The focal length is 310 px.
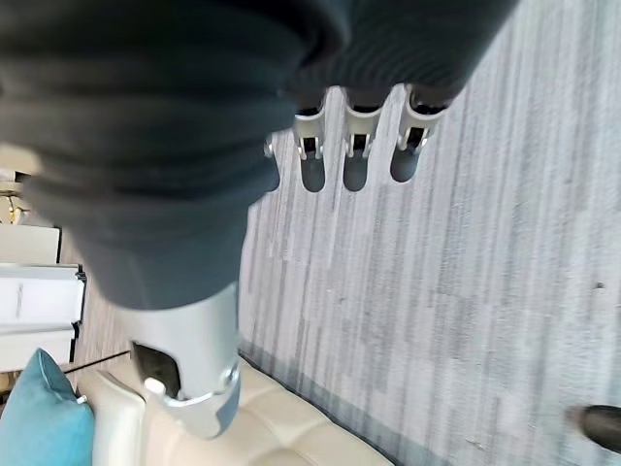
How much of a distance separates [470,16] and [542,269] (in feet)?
1.984

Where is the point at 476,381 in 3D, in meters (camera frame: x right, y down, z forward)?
(0.339, 0.245, 0.574)

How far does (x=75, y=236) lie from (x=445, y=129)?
753 mm

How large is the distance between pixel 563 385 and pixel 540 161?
374mm

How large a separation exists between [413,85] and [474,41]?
2.4 cm

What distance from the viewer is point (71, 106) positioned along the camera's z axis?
0.141 ft

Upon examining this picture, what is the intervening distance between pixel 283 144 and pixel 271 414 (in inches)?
32.85

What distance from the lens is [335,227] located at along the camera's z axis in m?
0.869

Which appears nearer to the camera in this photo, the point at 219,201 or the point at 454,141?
the point at 219,201

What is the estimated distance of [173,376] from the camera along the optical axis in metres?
0.063

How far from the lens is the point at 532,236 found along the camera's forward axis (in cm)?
53.4

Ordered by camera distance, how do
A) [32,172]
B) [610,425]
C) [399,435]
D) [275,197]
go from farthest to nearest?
[275,197] > [399,435] > [610,425] > [32,172]

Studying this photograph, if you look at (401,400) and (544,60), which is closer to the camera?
(544,60)

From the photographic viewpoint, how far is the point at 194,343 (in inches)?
2.42

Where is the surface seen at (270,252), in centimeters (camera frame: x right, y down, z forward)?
(-9.0, 1.2, 107.7)

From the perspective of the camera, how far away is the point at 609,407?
435mm

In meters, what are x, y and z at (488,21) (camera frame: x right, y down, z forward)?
(0.039, -0.046, 0.061)

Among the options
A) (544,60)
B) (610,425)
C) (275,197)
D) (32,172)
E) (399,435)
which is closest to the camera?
(32,172)

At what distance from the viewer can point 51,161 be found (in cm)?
4.7

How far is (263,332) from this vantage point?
106.1 cm

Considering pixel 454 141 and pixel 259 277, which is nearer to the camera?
pixel 454 141

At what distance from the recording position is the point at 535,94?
0.553m

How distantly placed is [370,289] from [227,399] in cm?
72.2
